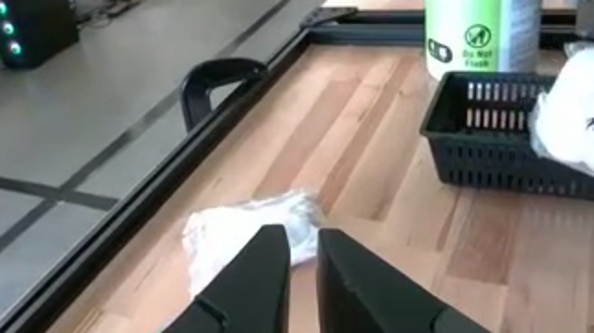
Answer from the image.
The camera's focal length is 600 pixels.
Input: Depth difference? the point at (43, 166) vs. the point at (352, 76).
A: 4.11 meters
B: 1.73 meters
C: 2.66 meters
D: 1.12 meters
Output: B
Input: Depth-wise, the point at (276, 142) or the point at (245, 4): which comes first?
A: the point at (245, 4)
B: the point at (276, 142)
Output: B
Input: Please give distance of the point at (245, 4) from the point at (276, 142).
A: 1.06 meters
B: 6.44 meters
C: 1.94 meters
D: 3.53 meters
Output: D
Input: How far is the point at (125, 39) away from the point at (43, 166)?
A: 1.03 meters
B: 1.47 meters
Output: B
